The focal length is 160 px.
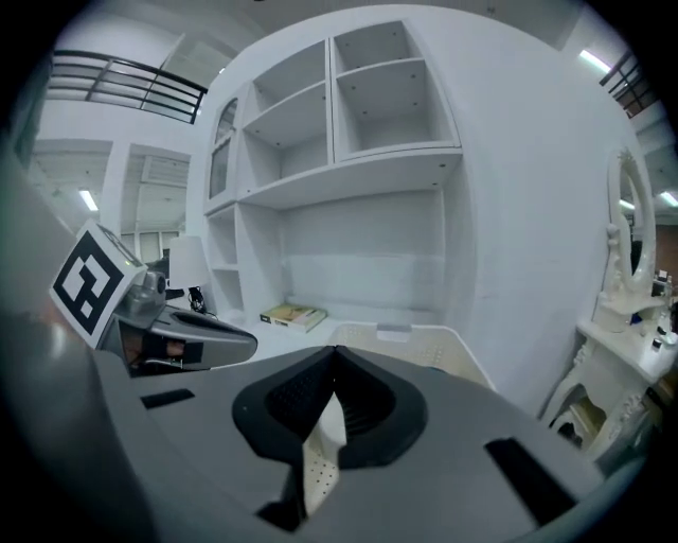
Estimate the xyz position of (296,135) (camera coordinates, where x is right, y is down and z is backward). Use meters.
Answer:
(-0.196, -0.592, -0.571)

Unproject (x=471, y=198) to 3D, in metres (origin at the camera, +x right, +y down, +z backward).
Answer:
(0.253, -0.136, -0.243)

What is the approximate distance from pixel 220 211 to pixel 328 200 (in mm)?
463

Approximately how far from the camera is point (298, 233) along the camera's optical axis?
2.355ft

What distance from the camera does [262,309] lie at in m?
0.643

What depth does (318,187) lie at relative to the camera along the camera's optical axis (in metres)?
0.468

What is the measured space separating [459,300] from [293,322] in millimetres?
526

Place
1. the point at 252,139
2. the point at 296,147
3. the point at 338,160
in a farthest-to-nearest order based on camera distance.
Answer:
the point at 296,147 > the point at 252,139 > the point at 338,160

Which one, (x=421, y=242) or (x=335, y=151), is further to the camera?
(x=421, y=242)

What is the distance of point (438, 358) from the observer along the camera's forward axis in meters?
0.295

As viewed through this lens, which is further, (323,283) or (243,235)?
(323,283)

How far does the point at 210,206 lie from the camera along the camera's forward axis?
575 mm

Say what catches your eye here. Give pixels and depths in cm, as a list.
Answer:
- basket (446, 345): 28.1 cm

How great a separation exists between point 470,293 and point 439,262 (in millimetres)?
258

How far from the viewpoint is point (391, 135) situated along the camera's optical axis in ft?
1.574

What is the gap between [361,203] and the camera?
1.909 ft

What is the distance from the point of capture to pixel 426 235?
510 millimetres

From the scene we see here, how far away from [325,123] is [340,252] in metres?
0.542
